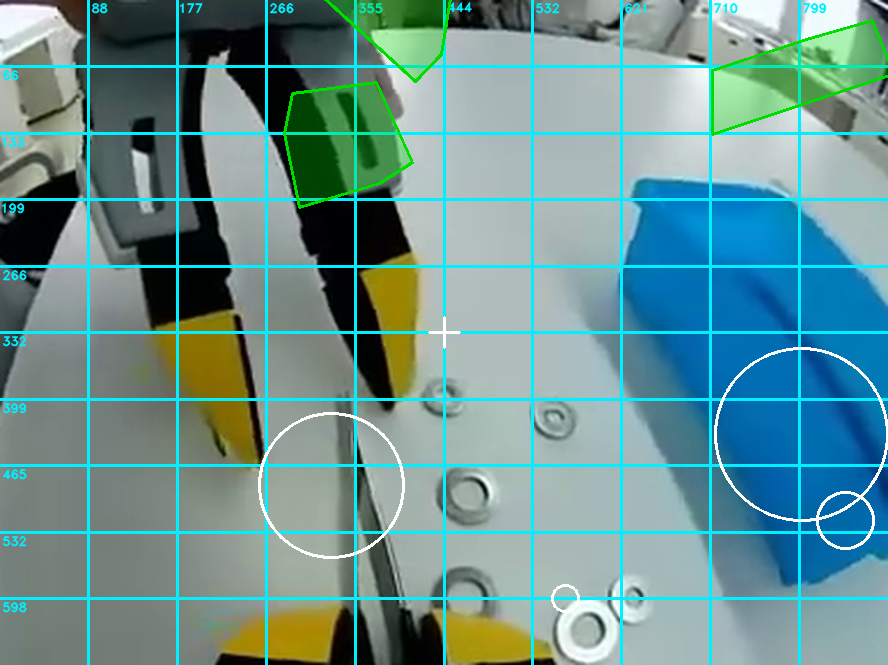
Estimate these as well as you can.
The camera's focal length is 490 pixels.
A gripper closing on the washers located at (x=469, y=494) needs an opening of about 0.018 metres.
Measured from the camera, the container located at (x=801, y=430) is 0.112 metres away.
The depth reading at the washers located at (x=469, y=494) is 0.146 metres.
